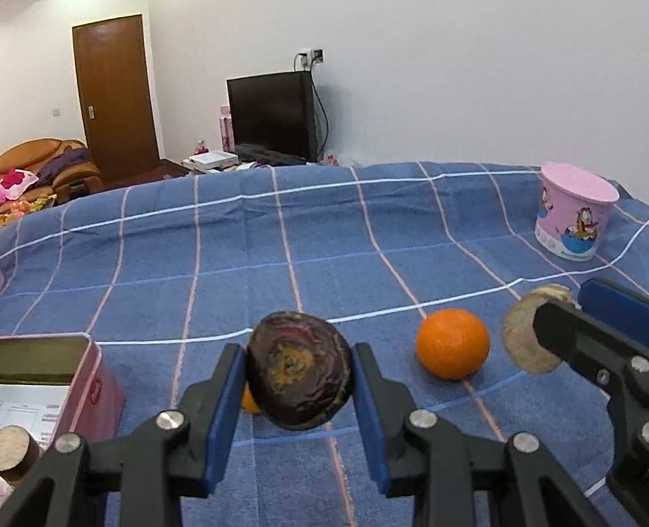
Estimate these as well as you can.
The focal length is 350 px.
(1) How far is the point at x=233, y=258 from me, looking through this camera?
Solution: 331 millimeters
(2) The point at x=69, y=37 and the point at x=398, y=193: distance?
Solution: 4398 millimeters
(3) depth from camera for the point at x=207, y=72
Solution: 2388 millimeters
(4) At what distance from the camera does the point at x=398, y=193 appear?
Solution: 378 millimeters
